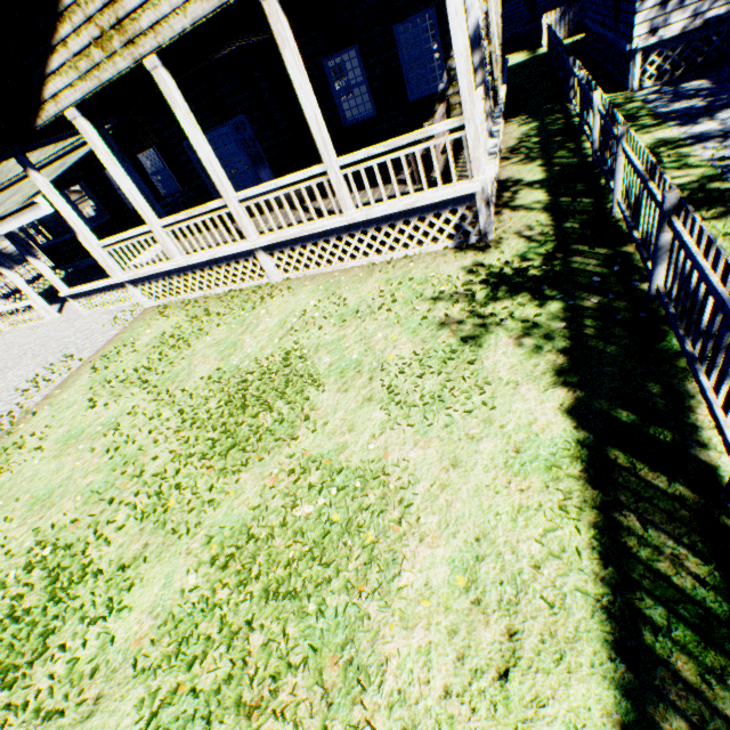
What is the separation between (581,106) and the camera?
29.3 ft

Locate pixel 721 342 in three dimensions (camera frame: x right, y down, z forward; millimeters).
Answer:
(2756, -172, 2822)

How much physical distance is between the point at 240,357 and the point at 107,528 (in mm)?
3250

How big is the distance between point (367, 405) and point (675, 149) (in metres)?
7.76

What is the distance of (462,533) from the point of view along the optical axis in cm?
317

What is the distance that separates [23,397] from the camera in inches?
362

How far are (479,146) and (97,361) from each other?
9.90 meters

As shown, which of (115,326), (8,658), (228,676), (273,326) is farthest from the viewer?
(115,326)

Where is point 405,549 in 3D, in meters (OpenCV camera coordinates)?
(0.36, 1.63, 3.24)

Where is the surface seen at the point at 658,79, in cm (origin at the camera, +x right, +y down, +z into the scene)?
(806, -784, 1002)

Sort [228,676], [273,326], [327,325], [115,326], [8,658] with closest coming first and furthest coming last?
[228,676], [8,658], [327,325], [273,326], [115,326]

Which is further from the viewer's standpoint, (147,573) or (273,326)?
(273,326)

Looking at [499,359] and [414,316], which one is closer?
[499,359]

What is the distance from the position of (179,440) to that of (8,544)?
2.65m

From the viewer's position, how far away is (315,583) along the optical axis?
3.25m

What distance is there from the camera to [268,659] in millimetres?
2957

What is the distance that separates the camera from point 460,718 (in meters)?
2.35

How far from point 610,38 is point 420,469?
50.7ft

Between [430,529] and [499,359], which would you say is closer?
[430,529]

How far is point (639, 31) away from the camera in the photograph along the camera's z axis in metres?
9.47

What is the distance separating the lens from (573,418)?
361 centimetres

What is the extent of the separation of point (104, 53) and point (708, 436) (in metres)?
10.2

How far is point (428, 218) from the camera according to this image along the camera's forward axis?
691cm
